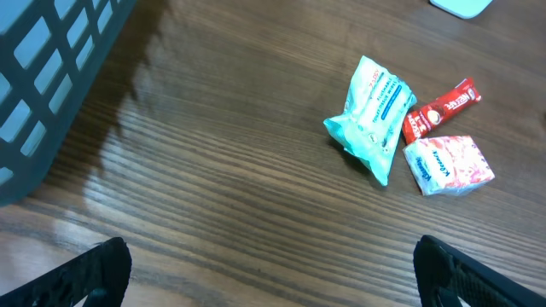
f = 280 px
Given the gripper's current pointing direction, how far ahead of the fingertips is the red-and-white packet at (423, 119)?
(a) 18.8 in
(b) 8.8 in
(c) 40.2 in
b
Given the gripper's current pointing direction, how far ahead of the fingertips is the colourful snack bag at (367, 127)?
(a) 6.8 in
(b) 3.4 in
a
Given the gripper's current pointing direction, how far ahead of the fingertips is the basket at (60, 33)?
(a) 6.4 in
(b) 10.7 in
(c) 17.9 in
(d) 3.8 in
d
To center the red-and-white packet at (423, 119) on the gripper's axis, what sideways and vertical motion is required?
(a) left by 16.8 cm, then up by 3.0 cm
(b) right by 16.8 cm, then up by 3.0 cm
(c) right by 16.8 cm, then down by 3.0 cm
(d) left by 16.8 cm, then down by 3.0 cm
c
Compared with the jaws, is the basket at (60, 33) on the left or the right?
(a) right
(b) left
b
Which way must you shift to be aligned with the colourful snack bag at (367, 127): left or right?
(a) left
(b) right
b
